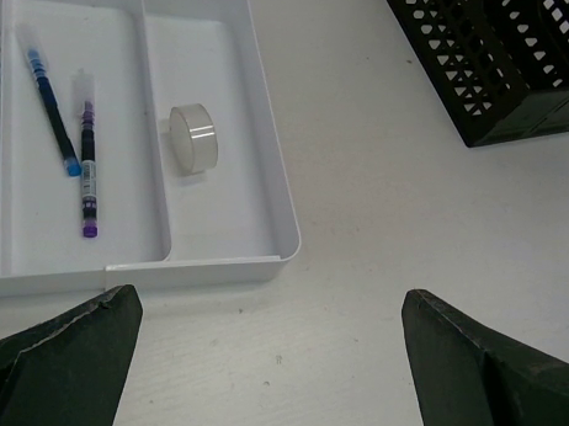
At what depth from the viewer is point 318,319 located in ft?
1.218

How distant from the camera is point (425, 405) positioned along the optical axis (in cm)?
12.4

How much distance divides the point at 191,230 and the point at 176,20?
0.216 m

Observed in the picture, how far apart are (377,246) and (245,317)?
13.8 cm

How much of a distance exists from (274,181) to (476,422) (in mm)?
312

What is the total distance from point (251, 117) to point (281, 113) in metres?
0.036

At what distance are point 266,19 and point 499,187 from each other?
0.981ft

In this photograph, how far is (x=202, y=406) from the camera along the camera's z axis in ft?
1.032

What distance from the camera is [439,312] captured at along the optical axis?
0.382 ft

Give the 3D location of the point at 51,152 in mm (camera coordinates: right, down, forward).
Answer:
(-172, -45, 359)

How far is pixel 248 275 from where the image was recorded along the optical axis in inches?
13.77

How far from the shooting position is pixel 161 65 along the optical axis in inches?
17.01

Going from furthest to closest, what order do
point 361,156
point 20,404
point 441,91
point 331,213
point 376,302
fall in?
1. point 441,91
2. point 361,156
3. point 331,213
4. point 376,302
5. point 20,404

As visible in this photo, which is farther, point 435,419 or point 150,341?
point 150,341

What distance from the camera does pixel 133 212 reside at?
1.176 feet

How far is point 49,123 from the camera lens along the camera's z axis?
368mm

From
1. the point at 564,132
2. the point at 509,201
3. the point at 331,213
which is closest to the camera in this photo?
the point at 331,213

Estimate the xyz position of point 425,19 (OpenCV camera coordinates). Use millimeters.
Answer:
(162, -222, 567)

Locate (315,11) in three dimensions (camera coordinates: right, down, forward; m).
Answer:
(0.034, -0.219, 0.540)

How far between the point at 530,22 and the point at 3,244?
656 millimetres

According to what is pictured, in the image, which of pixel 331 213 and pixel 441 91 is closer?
pixel 331 213

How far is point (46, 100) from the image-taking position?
36.8 centimetres

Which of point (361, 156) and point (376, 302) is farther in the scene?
point (361, 156)
